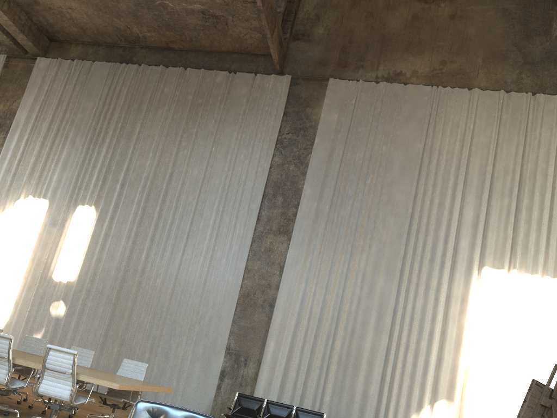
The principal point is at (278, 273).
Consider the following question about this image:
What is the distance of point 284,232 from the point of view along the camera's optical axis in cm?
1125

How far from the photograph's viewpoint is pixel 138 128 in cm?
1259

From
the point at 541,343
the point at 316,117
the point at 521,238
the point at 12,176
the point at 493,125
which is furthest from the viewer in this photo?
the point at 12,176

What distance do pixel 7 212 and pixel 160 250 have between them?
15.2 feet

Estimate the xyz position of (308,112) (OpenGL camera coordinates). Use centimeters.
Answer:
(74, 404, -1197)

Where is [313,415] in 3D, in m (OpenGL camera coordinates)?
(0.66, -2.72, -9.17)

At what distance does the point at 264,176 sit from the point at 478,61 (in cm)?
582

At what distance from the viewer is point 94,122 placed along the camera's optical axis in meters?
12.9

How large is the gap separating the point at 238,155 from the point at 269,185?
1.12 metres

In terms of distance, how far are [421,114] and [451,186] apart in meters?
1.93

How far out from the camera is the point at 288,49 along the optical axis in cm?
1257

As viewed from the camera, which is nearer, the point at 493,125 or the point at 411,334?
the point at 411,334

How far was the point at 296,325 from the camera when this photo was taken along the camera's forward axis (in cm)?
1045

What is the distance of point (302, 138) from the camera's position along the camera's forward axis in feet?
38.8

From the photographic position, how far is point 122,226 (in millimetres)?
11932

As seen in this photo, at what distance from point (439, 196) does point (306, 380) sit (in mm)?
5011

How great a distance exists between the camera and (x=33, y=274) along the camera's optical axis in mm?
12026

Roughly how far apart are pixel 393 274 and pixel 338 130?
3.80 m

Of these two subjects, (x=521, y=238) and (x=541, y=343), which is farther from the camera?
(x=521, y=238)

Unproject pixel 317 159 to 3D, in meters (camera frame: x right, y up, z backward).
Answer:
(0.94, 2.73, -11.40)

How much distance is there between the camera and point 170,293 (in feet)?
36.4

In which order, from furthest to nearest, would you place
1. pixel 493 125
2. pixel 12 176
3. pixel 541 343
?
pixel 12 176
pixel 493 125
pixel 541 343
